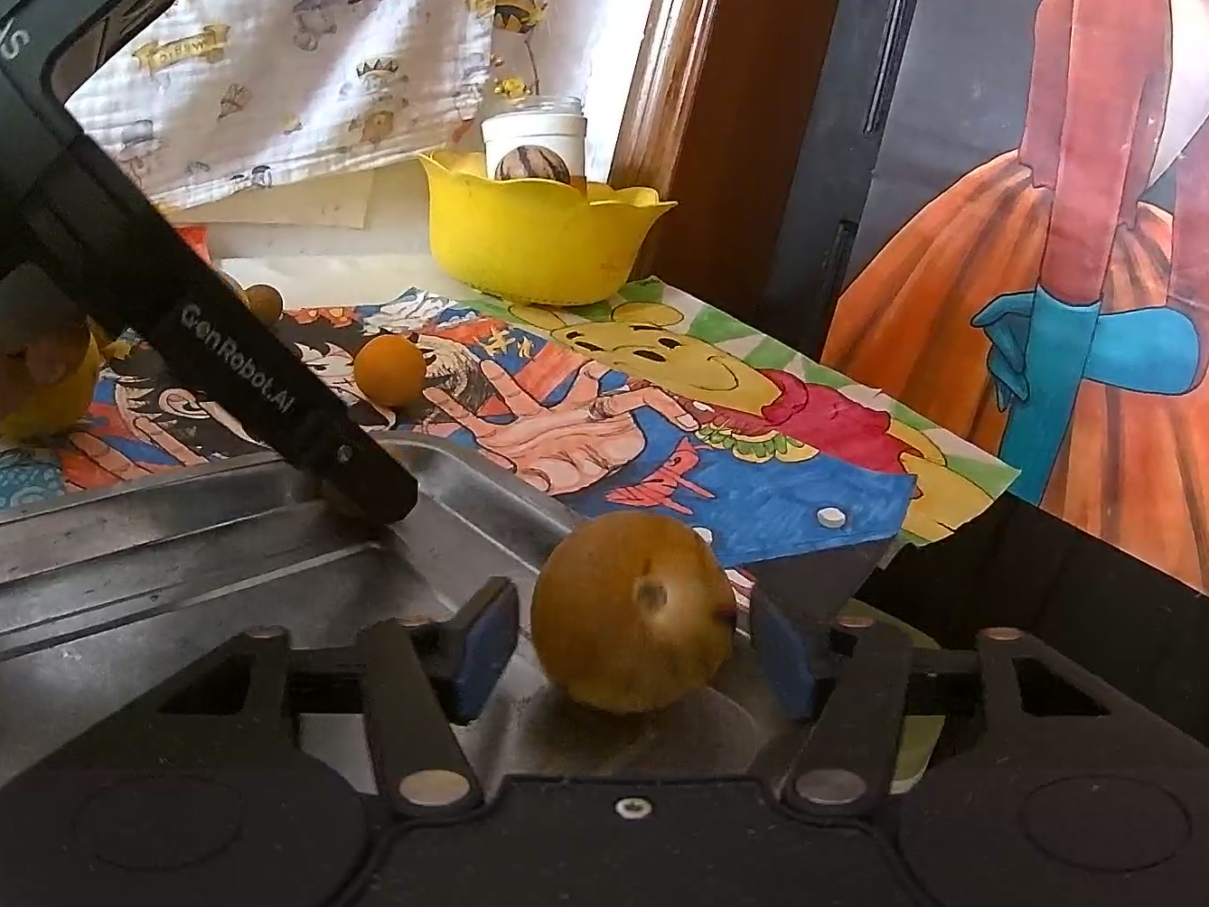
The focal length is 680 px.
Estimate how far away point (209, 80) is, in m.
0.364
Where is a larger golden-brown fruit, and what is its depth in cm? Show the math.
Pixel: (633, 612)
Opposite edges: (529, 613), (735, 613)
Span in pixels = 735 - 529 = 206 px
Physical span ≈ 4.1 cm
Depth = focal length * physical span / span in pixels = 680 * 4.1 / 206 = 13.5 cm
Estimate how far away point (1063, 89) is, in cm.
52.7
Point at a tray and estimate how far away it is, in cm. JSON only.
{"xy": [130, 531], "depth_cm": 16.6}
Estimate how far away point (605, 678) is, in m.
0.126
